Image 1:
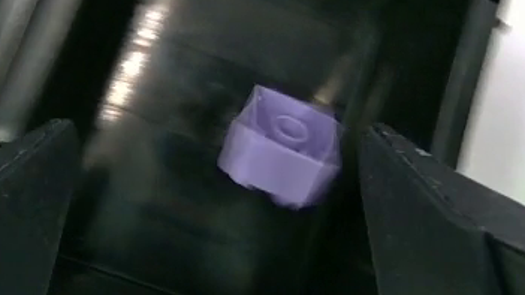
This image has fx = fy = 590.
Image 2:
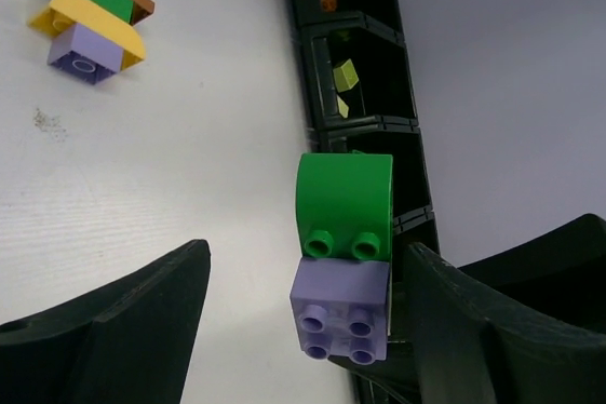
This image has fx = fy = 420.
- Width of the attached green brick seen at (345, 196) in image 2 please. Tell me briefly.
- Around 1.2 in, I'd say.
